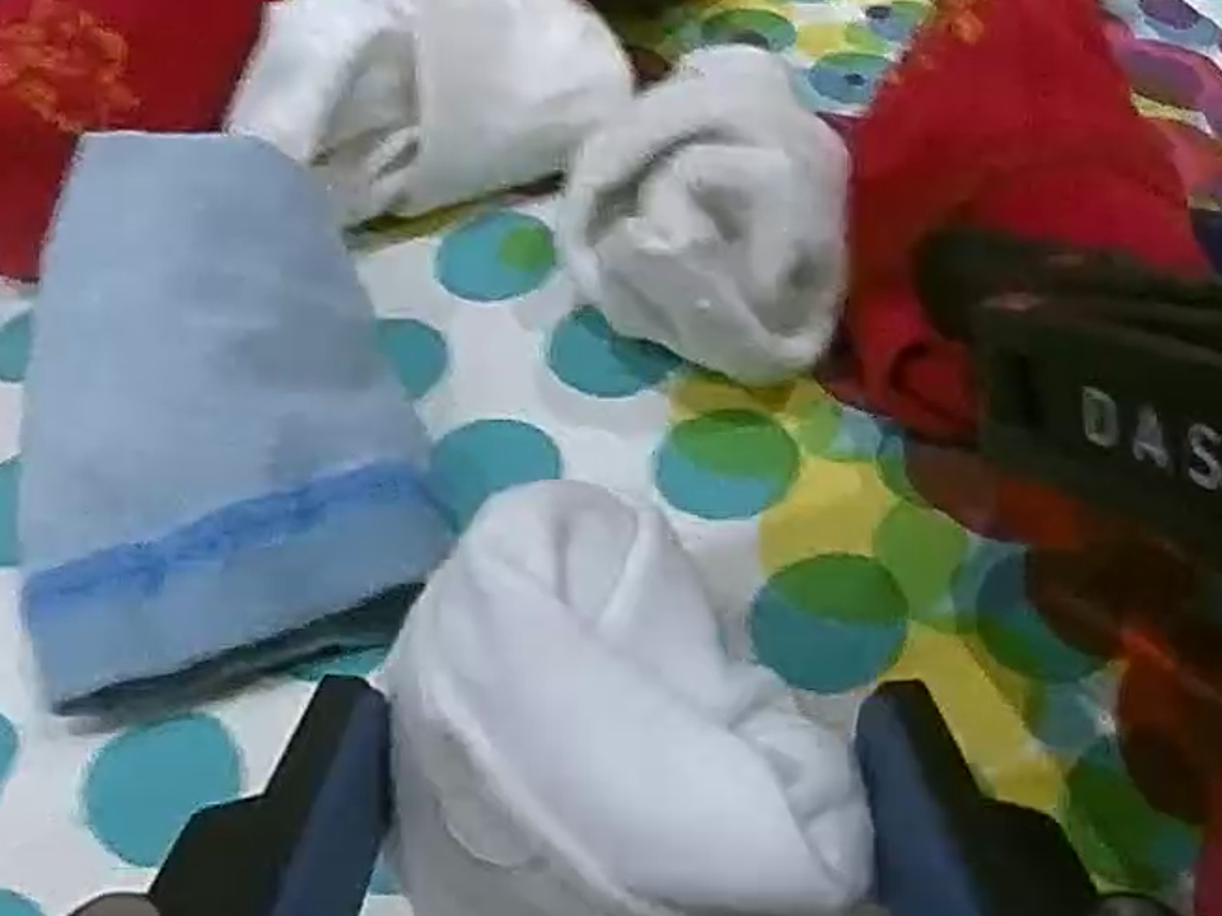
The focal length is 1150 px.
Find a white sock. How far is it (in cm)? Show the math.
Pixel: (706, 206)
Edge pixels: (625, 109), (821, 355)
Size in the image = √((821 - 625)² + (355 - 109)²) = 315 px
Real size ≈ 5.4 cm
Depth = focal length · real size / size in the image = 1150 · 5.4 / 315 = 19.7 cm
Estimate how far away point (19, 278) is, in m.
0.228
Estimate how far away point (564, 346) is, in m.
0.210
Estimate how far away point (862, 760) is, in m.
0.113
